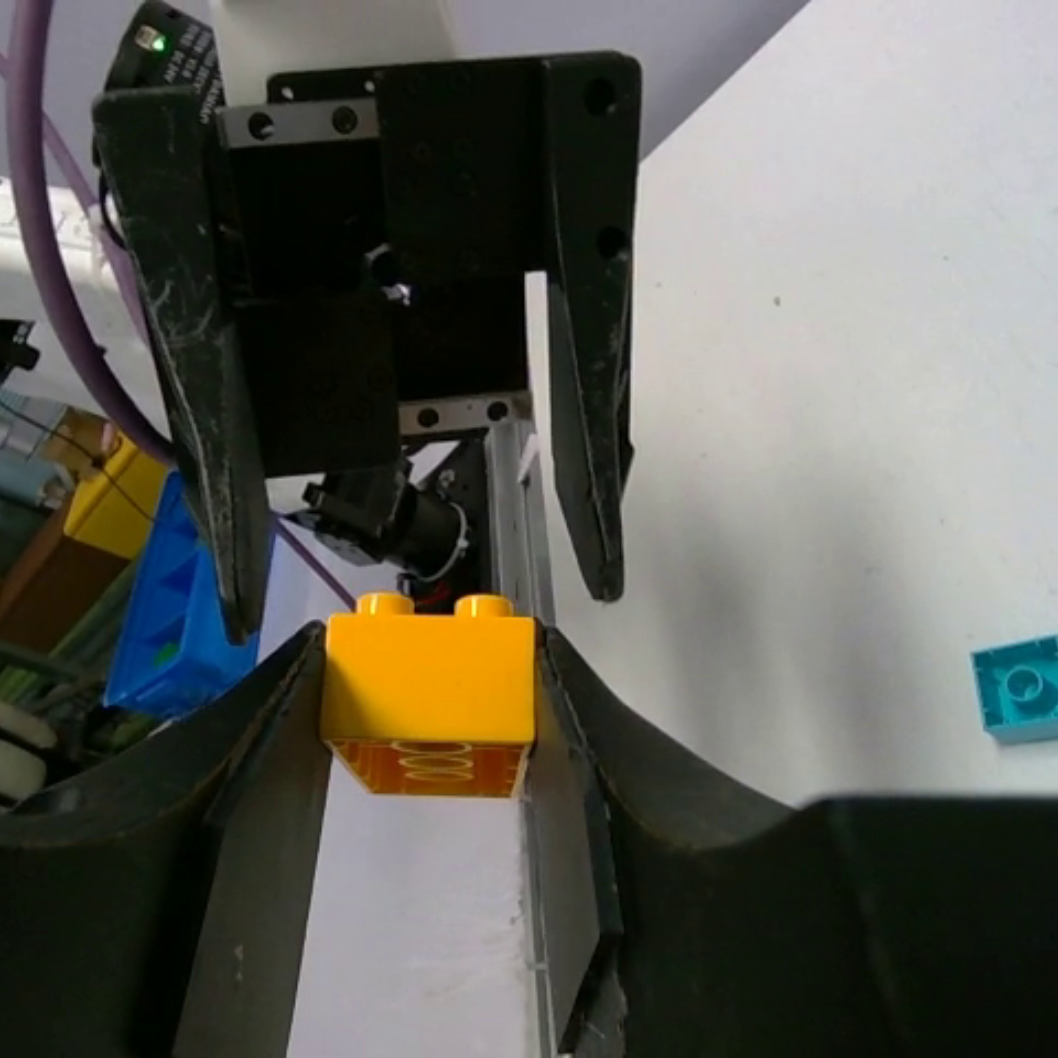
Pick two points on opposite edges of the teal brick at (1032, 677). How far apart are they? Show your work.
Actual span ~ 3.8 cm
Edge pixels: (1025, 640), (1045, 741)
Span in pixels = sqrt((1045 - 1025)**2 + (741 - 640)**2) = 103 px
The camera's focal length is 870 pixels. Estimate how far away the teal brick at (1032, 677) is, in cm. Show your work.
Depth = focal length * actual span / span in pixels = 870 * 3.8 / 103 = 32.1 cm
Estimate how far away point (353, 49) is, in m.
0.206
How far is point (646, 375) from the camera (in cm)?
60.3
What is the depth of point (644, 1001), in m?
0.066
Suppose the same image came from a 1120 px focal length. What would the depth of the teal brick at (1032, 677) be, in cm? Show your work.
Depth = focal length * actual span / span in pixels = 1120 * 3.8 / 103 = 41.3 cm
